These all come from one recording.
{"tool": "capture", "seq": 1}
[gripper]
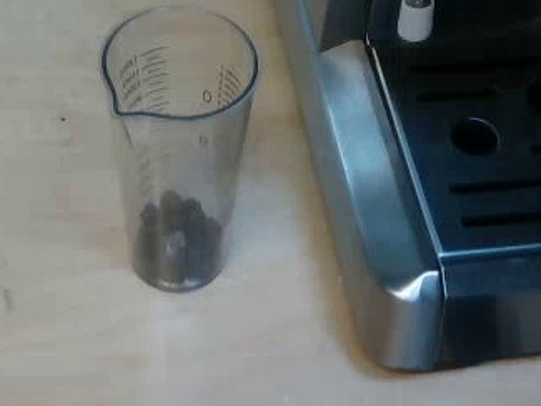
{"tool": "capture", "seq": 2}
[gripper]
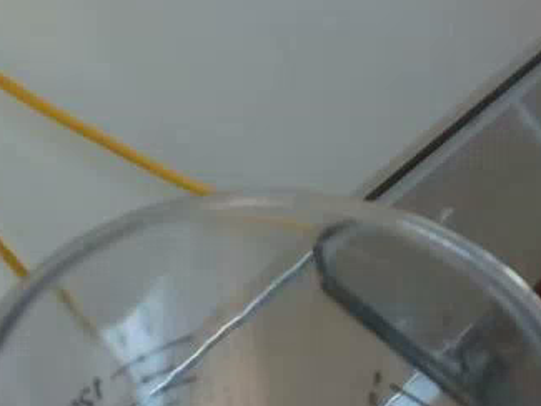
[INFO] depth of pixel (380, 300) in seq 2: 10.0 centimetres
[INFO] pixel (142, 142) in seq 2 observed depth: 98.3 centimetres
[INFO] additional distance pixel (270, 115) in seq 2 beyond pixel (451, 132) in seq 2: 82.9 centimetres
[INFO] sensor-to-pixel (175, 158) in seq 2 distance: 100.8 centimetres
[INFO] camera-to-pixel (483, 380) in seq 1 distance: 40.0 centimetres
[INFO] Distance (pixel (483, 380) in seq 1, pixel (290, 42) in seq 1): 17.6 centimetres
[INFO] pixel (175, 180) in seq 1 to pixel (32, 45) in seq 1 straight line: 17.5 centimetres
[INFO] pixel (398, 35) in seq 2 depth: 109.3 centimetres
